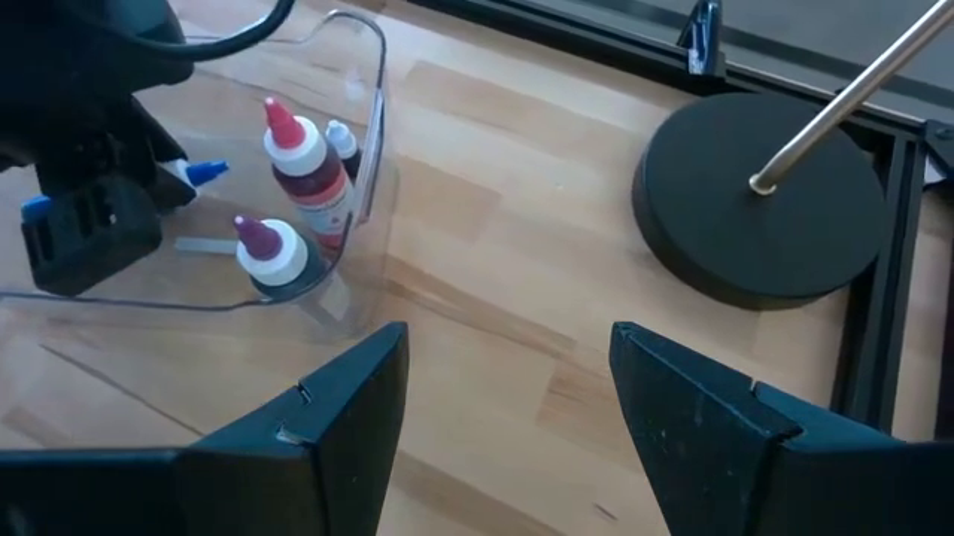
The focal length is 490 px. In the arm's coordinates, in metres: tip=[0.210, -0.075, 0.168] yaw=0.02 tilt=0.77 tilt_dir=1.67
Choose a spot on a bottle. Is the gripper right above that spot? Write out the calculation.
Bottle: pixel (309, 171)
Where the gripper would land: (518, 425)
Gap right in the picture ≈ -0.084 m
Gap up in the picture ≈ 0.090 m
Picture right, in the arm's axes = (cos(yaw), sin(yaw)) = (cos(0.02), sin(0.02)) = (1.000, 0.020)
Picture up, in the arm's axes = (-sin(yaw), cos(yaw)) = (-0.020, 1.000)
Move = gap right × picture right + gap up × picture up = -0.084 × (1.000, 0.020) + 0.090 × (-0.020, 1.000) = (-0.086, 0.088) m
Target = tip + move = (0.210, -0.075) + (-0.086, 0.088) = (0.124, 0.013) m
Length of the move = √((-0.086)² + 0.088²) = 0.123 m
Lined up (within 0.02 m)? 0.123 ≥ 0.02, so no
